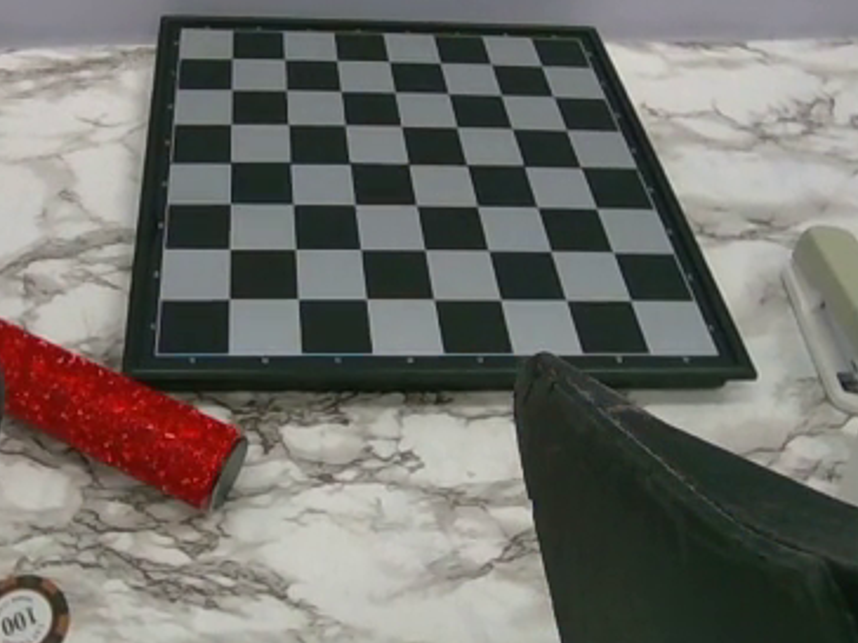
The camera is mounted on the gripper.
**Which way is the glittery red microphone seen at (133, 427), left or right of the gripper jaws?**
Easy: left.

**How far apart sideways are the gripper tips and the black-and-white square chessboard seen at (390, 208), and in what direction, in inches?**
From here, 2.4 in to the right.

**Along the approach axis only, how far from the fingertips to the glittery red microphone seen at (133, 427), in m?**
0.123 m more.

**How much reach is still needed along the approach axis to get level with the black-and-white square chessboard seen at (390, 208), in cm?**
About 28.3 cm, forward only.

